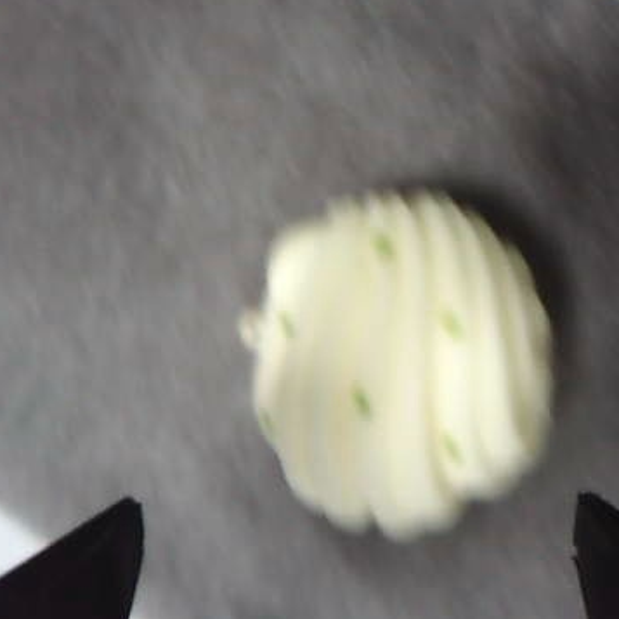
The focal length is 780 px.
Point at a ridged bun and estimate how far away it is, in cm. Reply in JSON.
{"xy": [403, 364], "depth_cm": 12.8}
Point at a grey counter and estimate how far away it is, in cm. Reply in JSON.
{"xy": [49, 149], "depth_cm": 15.7}
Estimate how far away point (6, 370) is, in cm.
16.4
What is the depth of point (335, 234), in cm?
13.5
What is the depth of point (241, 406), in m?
0.16
